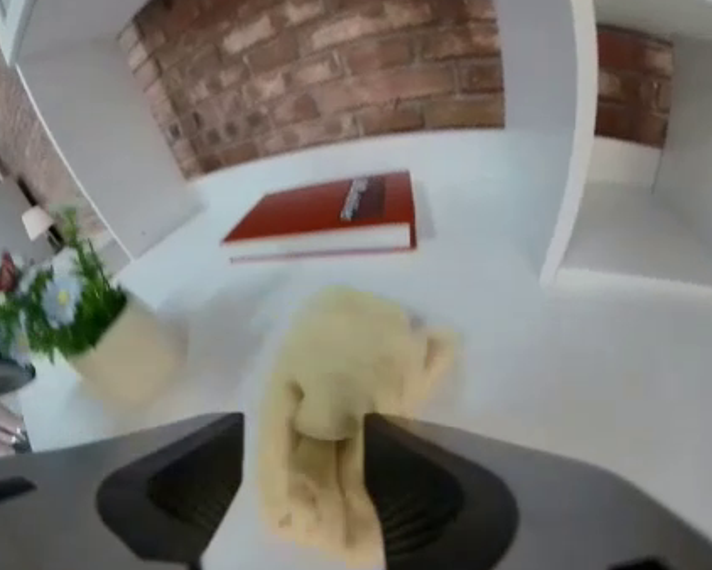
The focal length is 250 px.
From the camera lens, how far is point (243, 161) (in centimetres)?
55.0

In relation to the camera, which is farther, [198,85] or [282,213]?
[198,85]

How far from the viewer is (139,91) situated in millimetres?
374

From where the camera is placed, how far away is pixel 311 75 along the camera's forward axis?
0.394 metres

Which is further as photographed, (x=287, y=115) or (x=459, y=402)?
(x=287, y=115)

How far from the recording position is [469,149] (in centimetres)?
36.6

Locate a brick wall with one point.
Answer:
[326, 21]

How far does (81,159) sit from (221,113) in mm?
324

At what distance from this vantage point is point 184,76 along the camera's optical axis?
408mm

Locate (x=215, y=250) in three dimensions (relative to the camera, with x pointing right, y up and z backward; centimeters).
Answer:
(-23.4, 6.0, -38.2)

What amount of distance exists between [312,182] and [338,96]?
0.172 meters

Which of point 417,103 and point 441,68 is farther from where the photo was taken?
point 417,103

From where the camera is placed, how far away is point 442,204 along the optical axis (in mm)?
352

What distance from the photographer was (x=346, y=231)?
279 mm

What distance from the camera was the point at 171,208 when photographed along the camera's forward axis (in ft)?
1.683

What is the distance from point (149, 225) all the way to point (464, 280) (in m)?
0.632

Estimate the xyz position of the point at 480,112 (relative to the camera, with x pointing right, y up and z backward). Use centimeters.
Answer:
(22.2, 29.0, -38.2)

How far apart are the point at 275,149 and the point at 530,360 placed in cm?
58.1
